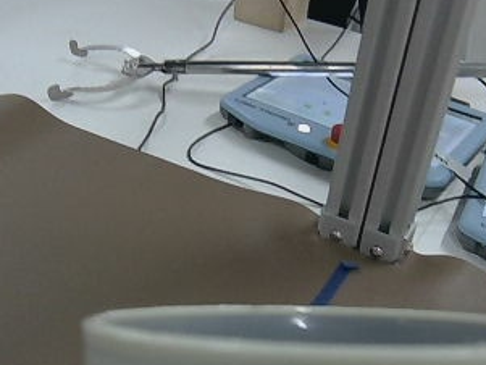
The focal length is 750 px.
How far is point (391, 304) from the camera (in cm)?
51.9
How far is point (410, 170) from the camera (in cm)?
50.8
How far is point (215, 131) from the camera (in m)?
0.911
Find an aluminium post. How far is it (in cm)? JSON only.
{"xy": [391, 54], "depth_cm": 47.2}
